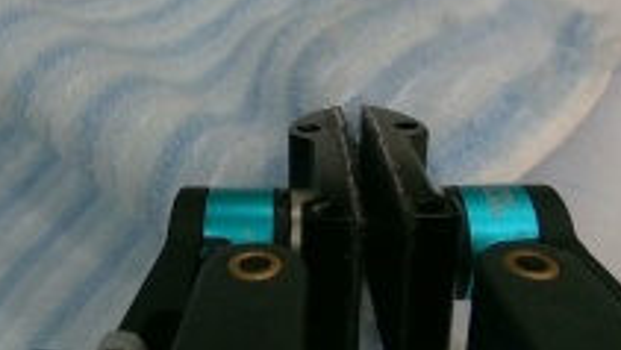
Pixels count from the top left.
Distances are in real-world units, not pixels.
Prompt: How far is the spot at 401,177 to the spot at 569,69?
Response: about 9.8 centimetres

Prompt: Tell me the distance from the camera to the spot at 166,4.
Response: about 19.6 centimetres

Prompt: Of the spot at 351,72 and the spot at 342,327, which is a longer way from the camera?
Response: the spot at 351,72

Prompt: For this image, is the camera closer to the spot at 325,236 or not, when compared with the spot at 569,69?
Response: yes

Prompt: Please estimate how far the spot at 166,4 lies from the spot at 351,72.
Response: about 7.4 centimetres

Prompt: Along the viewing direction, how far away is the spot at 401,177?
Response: about 8.6 centimetres

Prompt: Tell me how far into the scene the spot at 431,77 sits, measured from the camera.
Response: about 15.4 centimetres

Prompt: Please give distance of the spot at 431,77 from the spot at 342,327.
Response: about 8.8 centimetres

